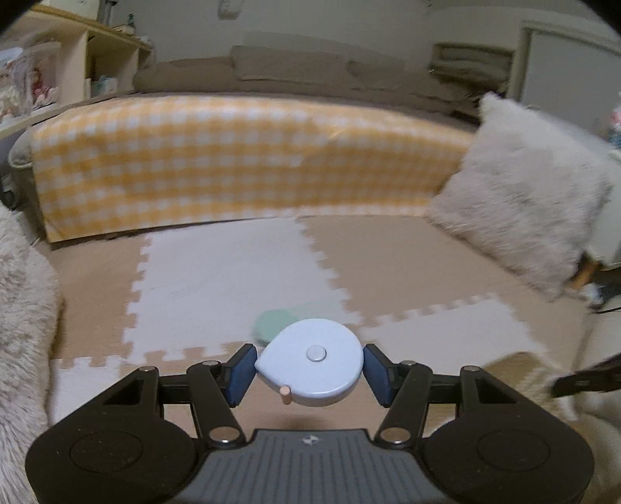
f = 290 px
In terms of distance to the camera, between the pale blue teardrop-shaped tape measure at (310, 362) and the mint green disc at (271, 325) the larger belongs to the mint green disc.
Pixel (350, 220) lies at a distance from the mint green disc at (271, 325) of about 33.8 cm.
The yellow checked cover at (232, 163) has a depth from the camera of 44.2 cm.
